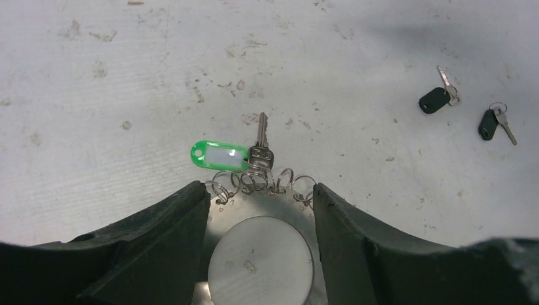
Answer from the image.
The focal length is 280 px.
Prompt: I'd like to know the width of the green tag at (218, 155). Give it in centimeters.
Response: 2.3 centimeters

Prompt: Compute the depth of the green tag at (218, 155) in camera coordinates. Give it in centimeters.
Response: 22.6 centimeters

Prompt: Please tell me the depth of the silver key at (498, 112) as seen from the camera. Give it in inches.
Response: 13.6 inches

